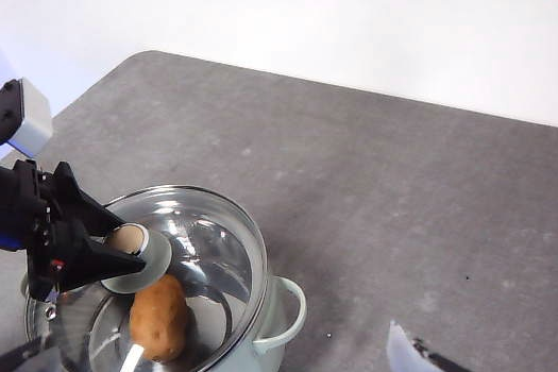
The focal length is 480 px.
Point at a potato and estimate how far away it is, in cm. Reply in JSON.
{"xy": [158, 317], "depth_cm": 47.0}
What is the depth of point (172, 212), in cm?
52.8
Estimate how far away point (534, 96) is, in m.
0.64
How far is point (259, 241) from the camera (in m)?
0.46
